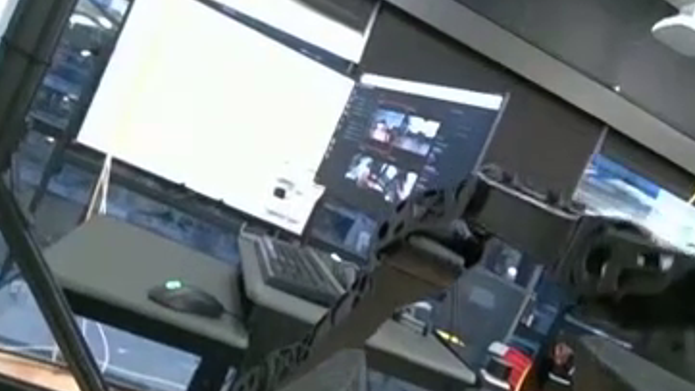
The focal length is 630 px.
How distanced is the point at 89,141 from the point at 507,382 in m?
2.26

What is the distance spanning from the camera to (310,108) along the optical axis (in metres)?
3.28

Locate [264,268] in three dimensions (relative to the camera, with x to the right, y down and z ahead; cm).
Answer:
(-16.4, 15.0, 128.5)

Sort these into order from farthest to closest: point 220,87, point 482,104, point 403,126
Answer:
point 220,87 > point 403,126 > point 482,104

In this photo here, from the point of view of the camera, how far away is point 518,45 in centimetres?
364.9

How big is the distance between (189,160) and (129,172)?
0.29m

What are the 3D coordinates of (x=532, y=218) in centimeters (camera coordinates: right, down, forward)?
(12.4, 1.5, 40.6)

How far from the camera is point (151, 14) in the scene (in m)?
3.19

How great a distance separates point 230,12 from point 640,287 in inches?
135.54

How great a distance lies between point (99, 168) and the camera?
3266 mm

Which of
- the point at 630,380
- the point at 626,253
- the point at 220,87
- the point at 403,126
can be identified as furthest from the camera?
the point at 220,87

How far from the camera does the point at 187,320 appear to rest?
1.04 metres

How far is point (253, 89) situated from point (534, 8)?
171.3 centimetres

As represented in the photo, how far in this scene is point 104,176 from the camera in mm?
3162

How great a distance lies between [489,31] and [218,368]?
3.07 metres

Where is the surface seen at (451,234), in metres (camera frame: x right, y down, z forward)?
(0.088, 0.032, 0.516)

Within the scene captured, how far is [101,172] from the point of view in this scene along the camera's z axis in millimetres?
3206

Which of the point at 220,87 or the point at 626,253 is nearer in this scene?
the point at 626,253

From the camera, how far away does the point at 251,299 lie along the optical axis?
1095mm

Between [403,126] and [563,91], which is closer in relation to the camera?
[403,126]

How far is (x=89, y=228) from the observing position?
1374mm

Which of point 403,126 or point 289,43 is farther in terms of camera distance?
point 289,43

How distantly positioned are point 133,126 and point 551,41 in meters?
2.36
